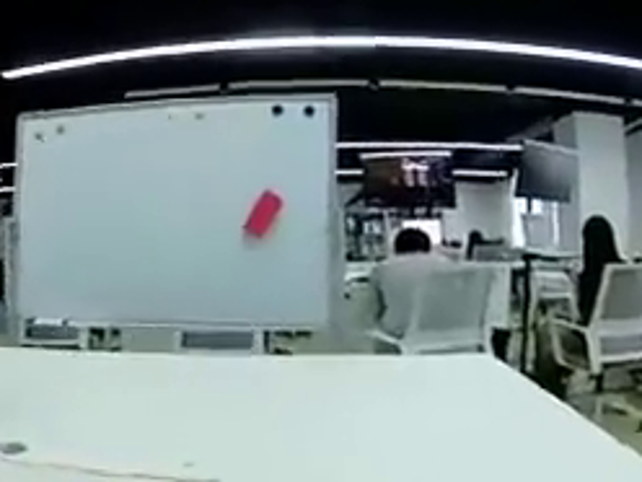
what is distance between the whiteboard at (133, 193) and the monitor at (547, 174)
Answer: about 3.298 meters
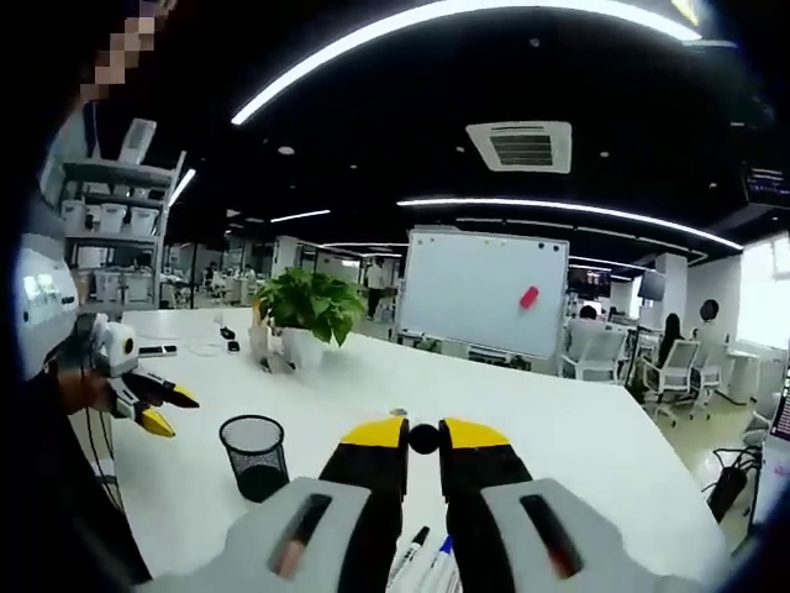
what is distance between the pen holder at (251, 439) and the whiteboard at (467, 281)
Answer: about 1.303 meters
